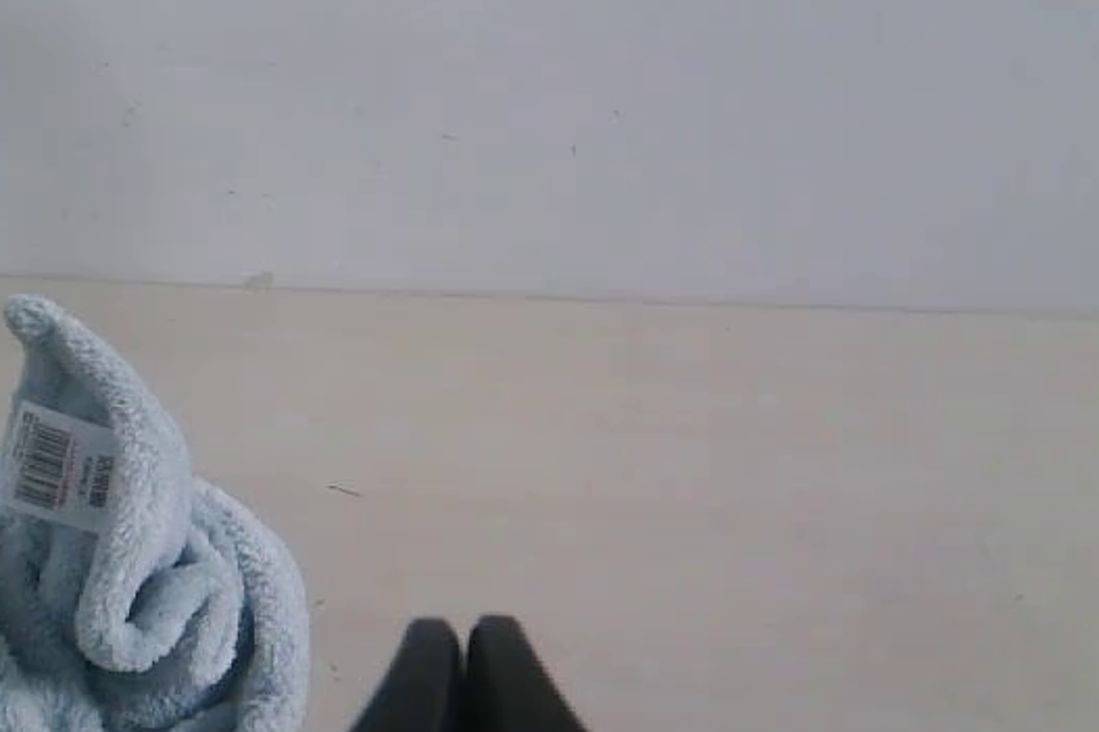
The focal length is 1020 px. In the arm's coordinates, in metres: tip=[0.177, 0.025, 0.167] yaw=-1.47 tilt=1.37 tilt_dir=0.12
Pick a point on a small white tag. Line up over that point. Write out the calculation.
Small white tag: pixel (61, 455)
Spot straight below the gripper: below the image
Error right in the image ~ -0.098 m
Error up in the image ~ 0.117 m
Image right, in the arm's axes = (cos(yaw), sin(yaw)) = (cos(-1.47), sin(-1.47)) = (0.101, -0.995)
Image up, in the arm's axes = (-sin(yaw), cos(yaw)) = (0.995, 0.101)
Move = error right * image right + error up * image up = -0.098 * (0.101, -0.995) + 0.117 * (0.995, 0.101) = (0.107, 0.109) m
Goal = tip + move = (0.177, 0.025) + (0.107, 0.109) = (0.284, 0.134) m
Distance to move = sqrt(0.107**2 + 0.109**2) = 0.153 m
Lined up already (within 0.02 m)? 0.153 >= 0.02, so no
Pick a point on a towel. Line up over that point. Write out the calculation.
Towel: pixel (61, 628)
Spot straight below the gripper: below the image
Error right in the image ~ -0.111 m
Error up in the image ~ 0.117 m
Image right, in the arm's axes = (cos(yaw), sin(yaw)) = (cos(-1.47), sin(-1.47)) = (0.101, -0.995)
Image up, in the arm's axes = (-sin(yaw), cos(yaw)) = (0.995, 0.101)
Move = error right * image right + error up * image up = -0.111 * (0.101, -0.995) + 0.117 * (0.995, 0.101) = (0.105, 0.122) m
Goal = tip + move = (0.177, 0.025) + (0.105, 0.122) = (0.282, 0.147) m
Distance to move = sqrt(0.105**2 + 0.122**2) = 0.161 m
Lined up already (within 0.02 m)? 0.161 >= 0.02, so no
